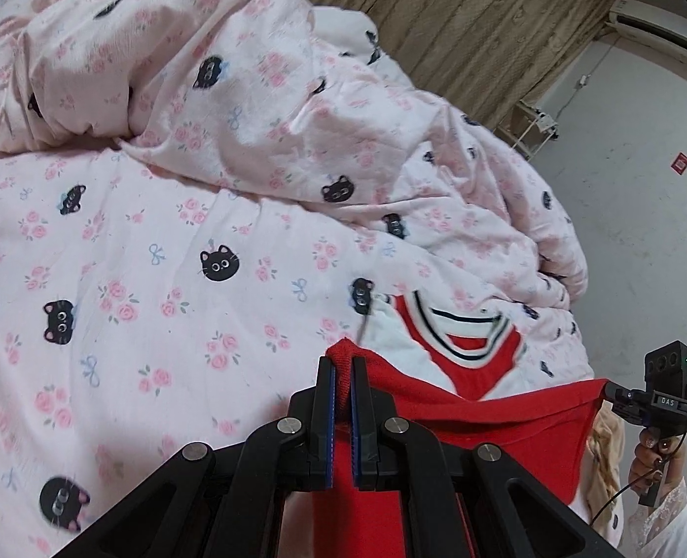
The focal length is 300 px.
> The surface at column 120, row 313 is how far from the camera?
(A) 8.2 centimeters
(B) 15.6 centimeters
B
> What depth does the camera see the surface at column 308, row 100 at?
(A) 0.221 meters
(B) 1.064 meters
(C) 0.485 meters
A
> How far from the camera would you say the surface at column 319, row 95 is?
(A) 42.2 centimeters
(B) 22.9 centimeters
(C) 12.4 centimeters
B
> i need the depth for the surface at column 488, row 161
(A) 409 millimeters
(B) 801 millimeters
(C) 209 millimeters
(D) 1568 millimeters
A
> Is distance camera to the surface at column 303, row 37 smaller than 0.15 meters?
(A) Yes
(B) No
B
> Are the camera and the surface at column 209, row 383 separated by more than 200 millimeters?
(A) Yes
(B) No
B
